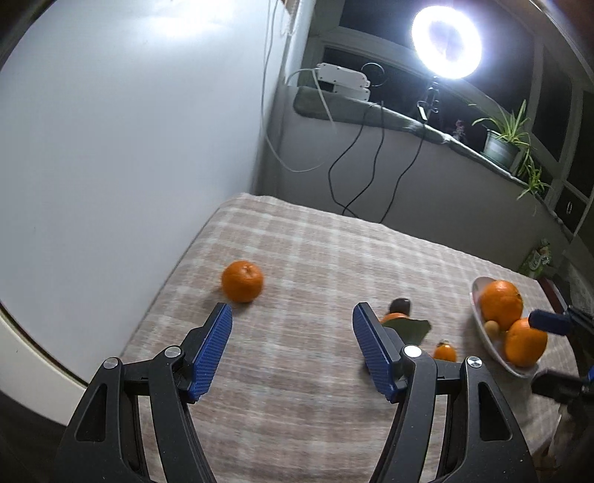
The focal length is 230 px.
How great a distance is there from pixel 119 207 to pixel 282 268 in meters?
0.17

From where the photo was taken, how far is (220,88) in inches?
8.89

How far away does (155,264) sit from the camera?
198 millimetres

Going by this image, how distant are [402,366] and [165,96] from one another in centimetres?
23.7

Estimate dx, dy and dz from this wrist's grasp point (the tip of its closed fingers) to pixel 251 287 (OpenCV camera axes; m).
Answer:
(-0.037, 0.001, 0.067)

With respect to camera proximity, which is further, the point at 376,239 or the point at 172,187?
the point at 376,239

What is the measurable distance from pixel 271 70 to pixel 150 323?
1.655 feet

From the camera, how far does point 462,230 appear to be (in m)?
0.62

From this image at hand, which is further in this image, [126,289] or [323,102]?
[323,102]

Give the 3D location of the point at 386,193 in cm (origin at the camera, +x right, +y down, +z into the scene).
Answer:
(26.5, -15.3, 59.6)

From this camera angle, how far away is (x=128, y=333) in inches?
6.18

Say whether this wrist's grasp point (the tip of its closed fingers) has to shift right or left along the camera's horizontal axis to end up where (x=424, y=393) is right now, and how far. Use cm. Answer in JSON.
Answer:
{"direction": "right", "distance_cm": 4.1}

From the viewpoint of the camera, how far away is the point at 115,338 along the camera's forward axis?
139 millimetres

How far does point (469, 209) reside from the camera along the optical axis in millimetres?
575

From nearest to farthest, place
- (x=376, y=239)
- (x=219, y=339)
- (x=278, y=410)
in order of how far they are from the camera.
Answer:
(x=219, y=339) < (x=278, y=410) < (x=376, y=239)

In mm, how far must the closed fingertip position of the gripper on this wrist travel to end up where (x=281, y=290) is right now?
98

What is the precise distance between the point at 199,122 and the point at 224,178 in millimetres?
130

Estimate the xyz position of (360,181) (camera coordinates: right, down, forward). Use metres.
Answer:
(0.181, -0.175, 0.579)

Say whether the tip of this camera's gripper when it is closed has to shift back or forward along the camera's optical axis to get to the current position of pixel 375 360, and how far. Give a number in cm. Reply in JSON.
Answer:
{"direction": "back", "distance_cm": 5.0}

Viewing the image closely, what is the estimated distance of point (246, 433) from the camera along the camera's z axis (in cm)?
11.5

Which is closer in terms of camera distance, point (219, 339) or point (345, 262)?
point (219, 339)

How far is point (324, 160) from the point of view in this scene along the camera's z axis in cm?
56.4

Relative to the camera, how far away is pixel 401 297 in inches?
9.83

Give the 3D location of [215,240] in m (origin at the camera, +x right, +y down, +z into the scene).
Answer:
(-0.094, -0.007, 0.266)

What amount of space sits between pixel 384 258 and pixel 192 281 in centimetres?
24.6

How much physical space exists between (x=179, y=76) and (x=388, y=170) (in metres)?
0.55

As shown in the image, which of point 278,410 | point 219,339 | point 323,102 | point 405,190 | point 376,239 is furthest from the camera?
point 405,190
